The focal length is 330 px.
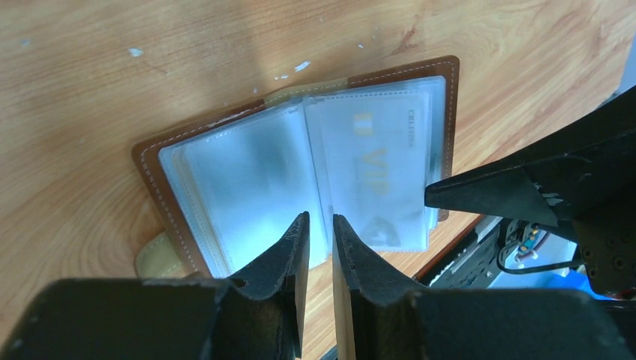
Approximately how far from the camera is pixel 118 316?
1.23 inches

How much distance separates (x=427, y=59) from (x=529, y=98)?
0.18 m

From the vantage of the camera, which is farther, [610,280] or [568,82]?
[568,82]

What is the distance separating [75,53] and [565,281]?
0.87 meters

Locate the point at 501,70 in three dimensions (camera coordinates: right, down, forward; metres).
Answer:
(0.149, -0.095, 0.271)

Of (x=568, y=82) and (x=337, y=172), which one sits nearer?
(x=337, y=172)

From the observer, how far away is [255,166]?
148 mm

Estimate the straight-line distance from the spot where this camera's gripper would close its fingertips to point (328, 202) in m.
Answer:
0.03

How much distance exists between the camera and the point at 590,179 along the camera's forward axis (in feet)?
0.44

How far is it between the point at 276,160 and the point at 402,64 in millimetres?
102

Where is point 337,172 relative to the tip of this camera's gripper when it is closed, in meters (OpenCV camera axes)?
(0.008, -0.023, 0.016)

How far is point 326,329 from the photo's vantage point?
0.24 metres

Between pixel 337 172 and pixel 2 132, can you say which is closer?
pixel 2 132

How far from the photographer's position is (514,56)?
10.92 inches

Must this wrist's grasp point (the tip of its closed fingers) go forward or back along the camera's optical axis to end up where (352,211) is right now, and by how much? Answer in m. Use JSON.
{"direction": "forward", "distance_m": 0.027}

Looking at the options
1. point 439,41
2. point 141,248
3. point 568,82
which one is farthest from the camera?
point 568,82

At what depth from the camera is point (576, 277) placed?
682 millimetres

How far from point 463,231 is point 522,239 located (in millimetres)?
147

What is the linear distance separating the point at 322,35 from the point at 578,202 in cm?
14.4

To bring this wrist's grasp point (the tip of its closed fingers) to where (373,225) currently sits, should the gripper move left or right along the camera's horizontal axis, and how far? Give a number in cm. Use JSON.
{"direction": "right", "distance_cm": 2.9}

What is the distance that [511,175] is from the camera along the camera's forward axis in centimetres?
14.0

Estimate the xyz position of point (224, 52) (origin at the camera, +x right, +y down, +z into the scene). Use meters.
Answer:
(-0.040, -0.052, 0.130)

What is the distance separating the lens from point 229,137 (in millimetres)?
136

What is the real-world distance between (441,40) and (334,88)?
3.63 inches

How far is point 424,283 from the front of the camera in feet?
1.06

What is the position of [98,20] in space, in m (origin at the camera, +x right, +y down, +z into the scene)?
(-0.072, -0.052, 0.102)

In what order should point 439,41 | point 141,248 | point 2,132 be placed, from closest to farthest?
point 2,132 < point 141,248 < point 439,41
